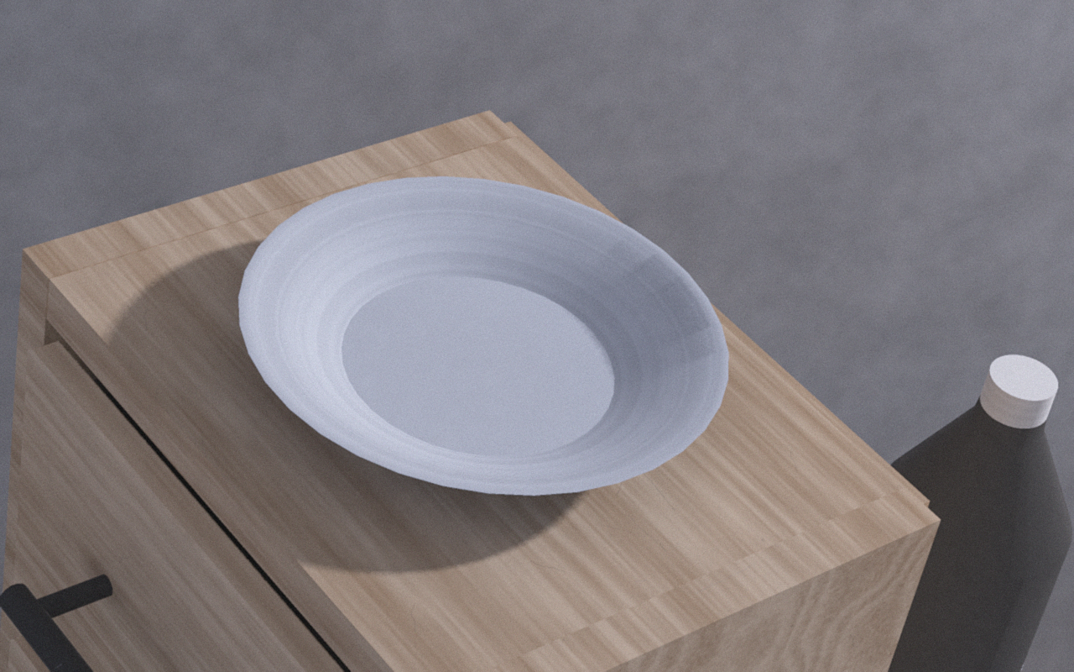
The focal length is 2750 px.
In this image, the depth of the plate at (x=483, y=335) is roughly ninety-three centimetres.
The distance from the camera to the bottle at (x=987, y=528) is one hundred nineteen centimetres.
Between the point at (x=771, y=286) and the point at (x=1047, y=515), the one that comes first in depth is the point at (x=1047, y=515).
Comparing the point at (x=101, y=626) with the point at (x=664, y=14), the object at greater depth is the point at (x=664, y=14).
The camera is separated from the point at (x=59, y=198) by one hundred thirty-nine centimetres.
